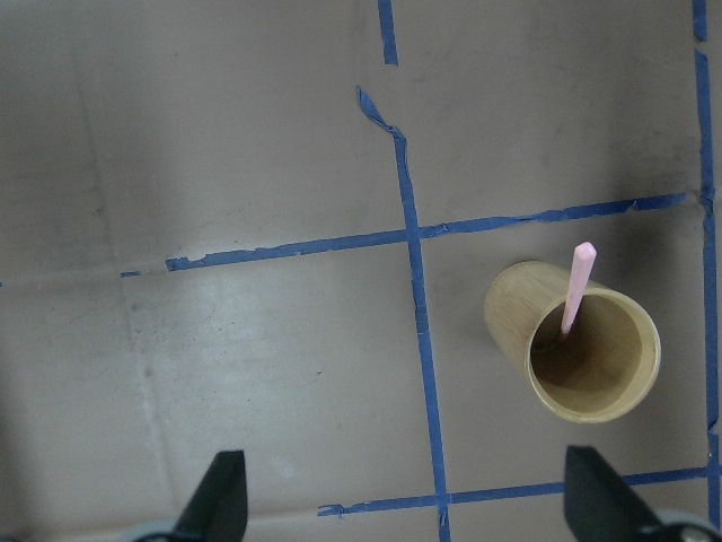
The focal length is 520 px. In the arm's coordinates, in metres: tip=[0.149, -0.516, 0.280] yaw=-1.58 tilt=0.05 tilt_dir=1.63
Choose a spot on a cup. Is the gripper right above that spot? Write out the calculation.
Cup: pixel (590, 377)
Spot straight below the gripper: (395, 308)
Gap right in the picture ≈ 0.133 m
Gap up in the picture ≈ -0.035 m
Picture right, in the arm's axes = (cos(yaw), sin(yaw)) = (cos(-1.58), sin(-1.58)) = (-0.009, -1.000)
Picture up, in the arm's axes = (-sin(yaw), cos(yaw)) = (1.000, -0.009)
Move = gap right × picture right + gap up × picture up = 0.133 × (-0.009, -1.000) + (-0.035) × (1.000, -0.009) = (-0.036, -0.133) m
New position = tip + move = (0.149, -0.516) + (-0.036, -0.133) = (0.113, -0.649) m
Length of the move = √((-0.036)² + (-0.133)²) = 0.138 m
Lined up (within 0.02 m)? 0.138 ≥ 0.02, so no
